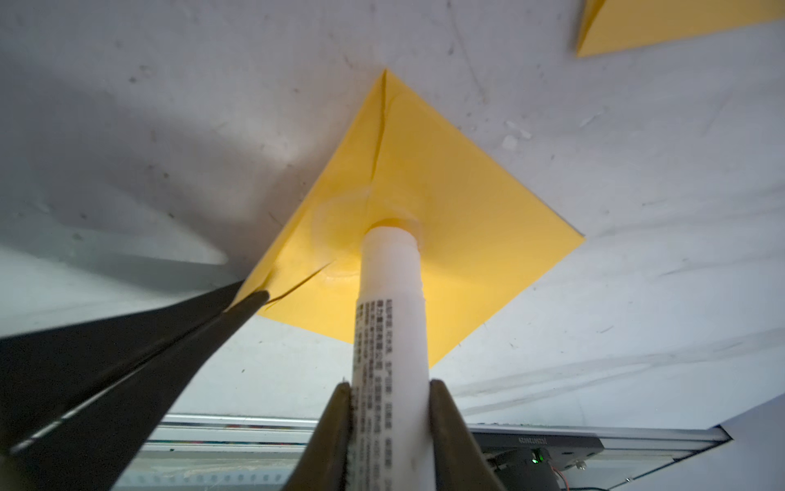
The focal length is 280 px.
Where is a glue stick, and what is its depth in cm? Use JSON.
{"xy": [388, 289], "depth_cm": 9.2}
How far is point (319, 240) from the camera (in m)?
0.11
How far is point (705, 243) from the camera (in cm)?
13.4
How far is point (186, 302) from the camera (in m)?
0.09
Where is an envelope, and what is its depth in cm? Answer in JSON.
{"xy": [475, 221], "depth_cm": 11.2}
